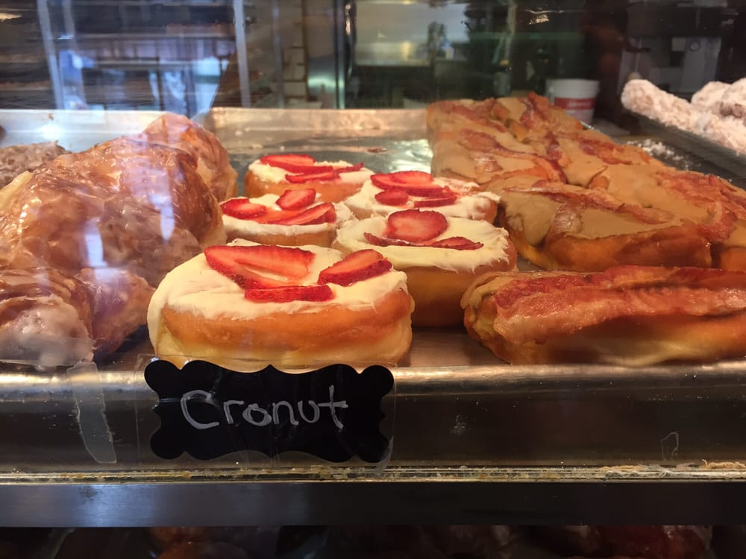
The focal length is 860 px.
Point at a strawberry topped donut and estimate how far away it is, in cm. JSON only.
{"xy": [282, 307], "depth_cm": 29.2}
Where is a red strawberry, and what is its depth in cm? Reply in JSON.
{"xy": [259, 262], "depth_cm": 31.7}
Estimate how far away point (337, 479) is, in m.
0.282
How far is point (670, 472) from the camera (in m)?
0.284
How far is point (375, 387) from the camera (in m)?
0.272
